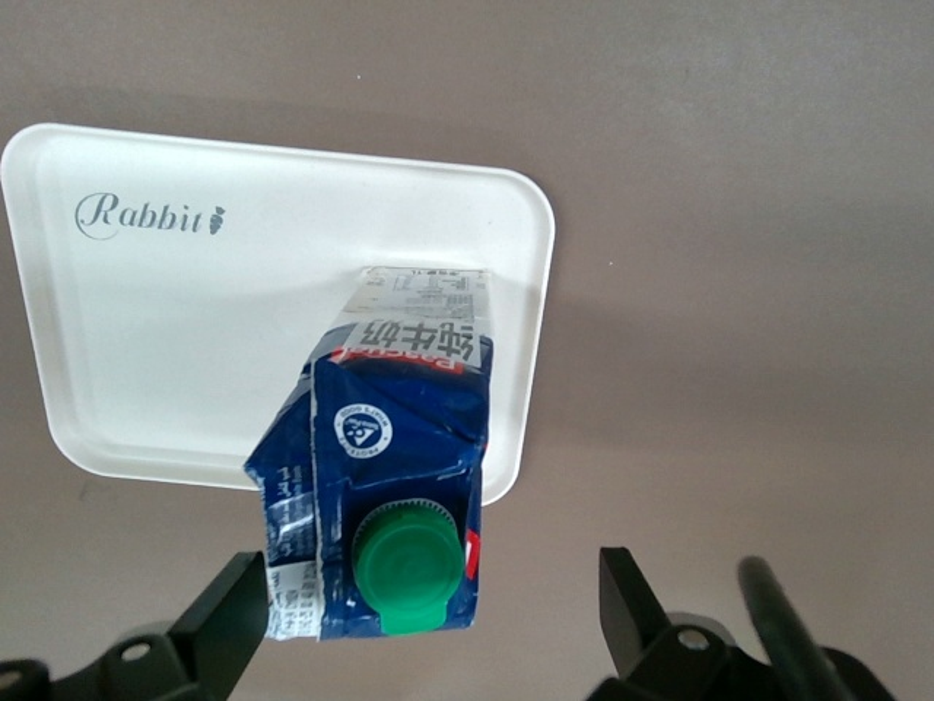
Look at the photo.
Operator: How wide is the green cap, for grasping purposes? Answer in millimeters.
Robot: 29 mm
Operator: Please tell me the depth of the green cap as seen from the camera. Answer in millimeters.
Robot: 151 mm
